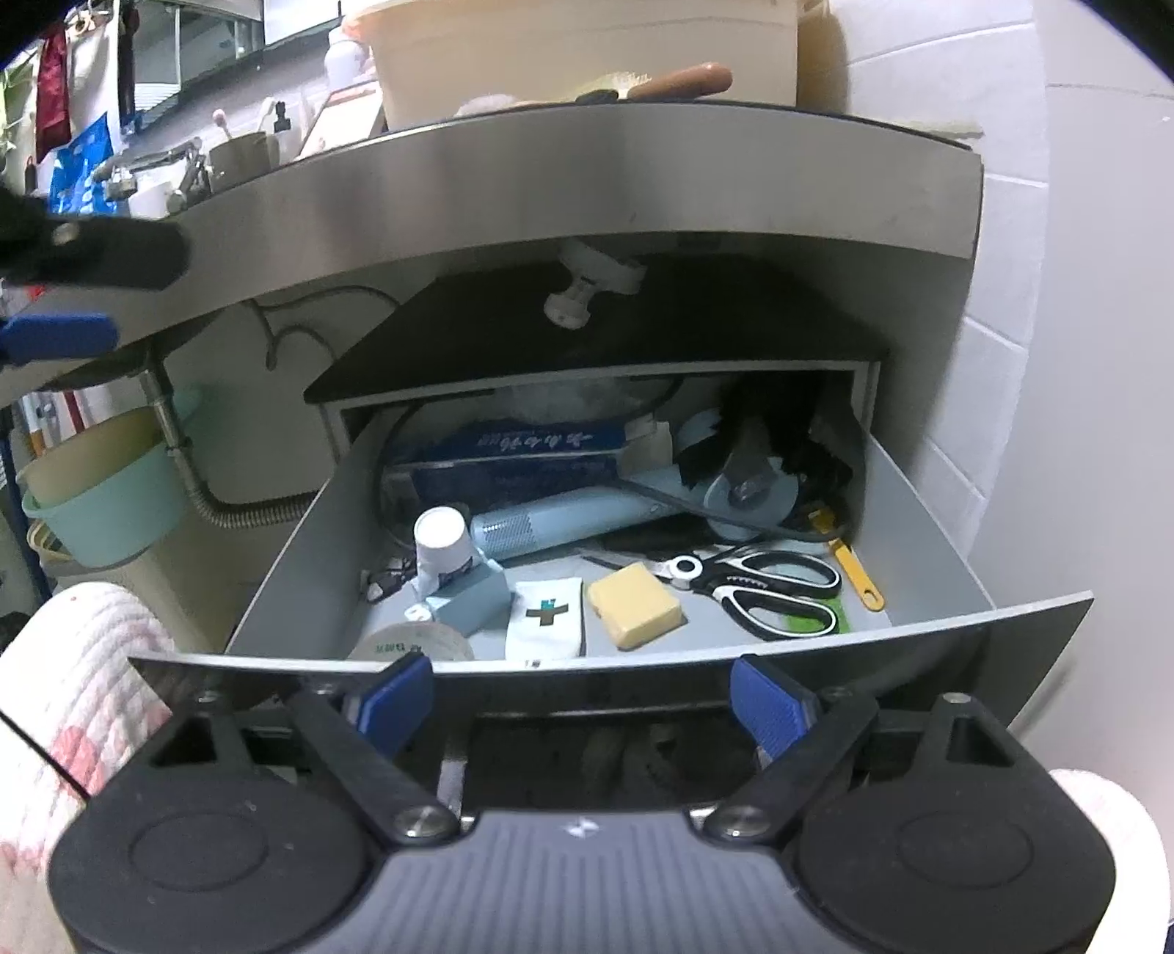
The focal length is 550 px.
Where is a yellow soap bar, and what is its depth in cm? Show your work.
Position in the image: (633, 604)
Edge pixels: (602, 621), (665, 589)
Span in pixels = √((665 − 602)² + (621 − 589)²) = 71 px
Real span ≈ 4.7 cm
Depth = focal length × real span / span in pixels = 550 × 4.7 / 71 = 36.4 cm
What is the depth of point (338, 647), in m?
0.367
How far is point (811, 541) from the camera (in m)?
0.395
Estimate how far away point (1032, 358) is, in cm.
23.5
